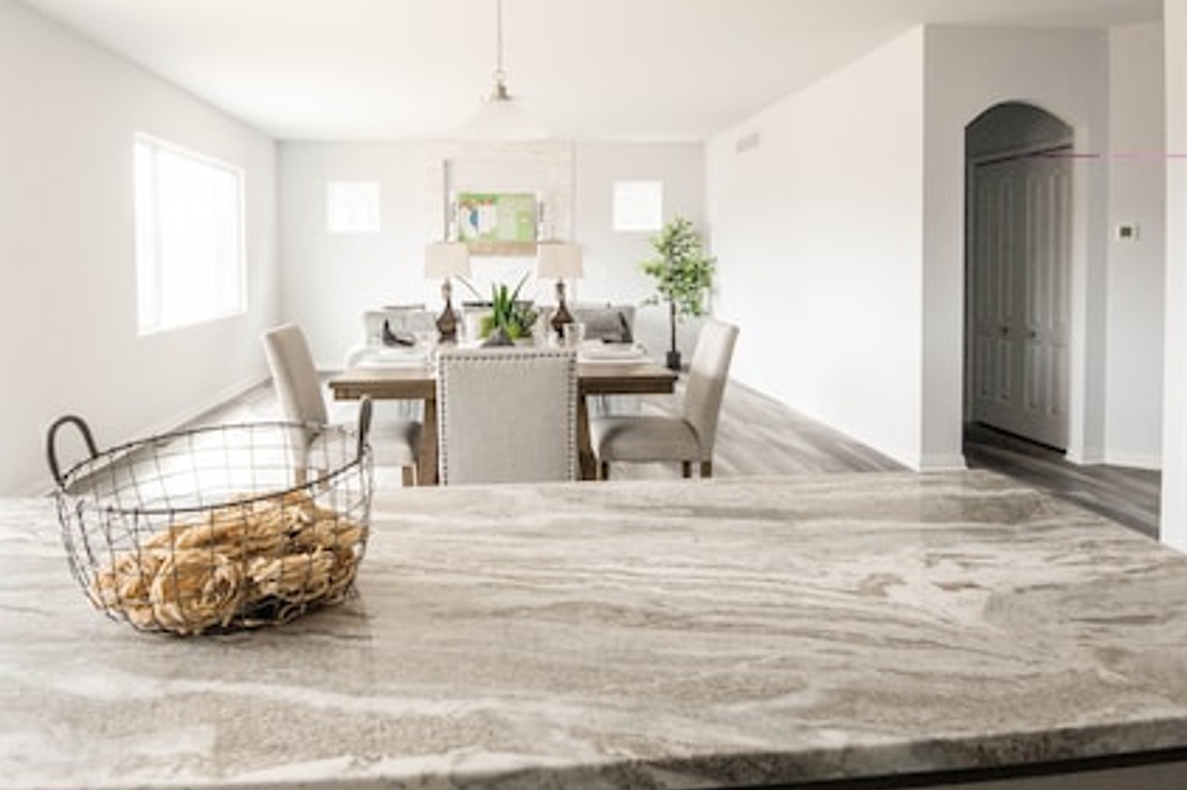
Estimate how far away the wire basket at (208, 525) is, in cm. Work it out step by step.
Opposite edges: (56, 515), (371, 523)
True size ≈ 33.7 cm
Size in pixels = √((371 - 56)² + (523 - 515)²) = 315 px
Focal length ≈ 830 px
Distance from the camera = focal length × true size / size in pixels = 830 × 33.7 / 315 = 88.8 cm
